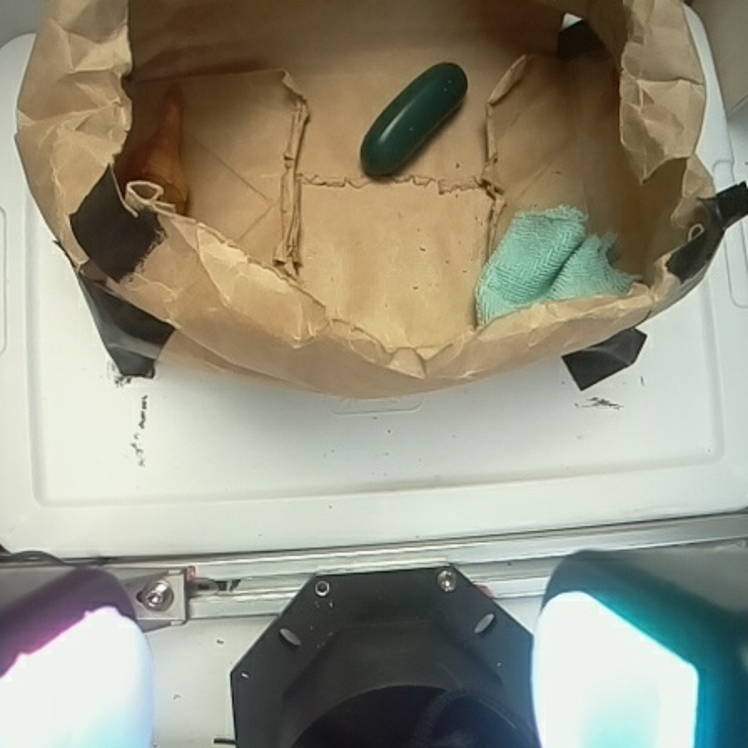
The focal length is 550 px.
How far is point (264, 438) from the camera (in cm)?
28.3
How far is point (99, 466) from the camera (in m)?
0.283
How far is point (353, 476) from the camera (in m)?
0.281
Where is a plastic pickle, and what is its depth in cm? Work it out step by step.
Location: (414, 121)
Opposite edges: (364, 172), (460, 67)
Span in the image = √((460 - 364)² + (172 - 67)²) = 142 px
Physical span ≈ 7.3 cm
Distance = focal length × physical span / span in the image = 550 × 7.3 / 142 = 28.3 cm
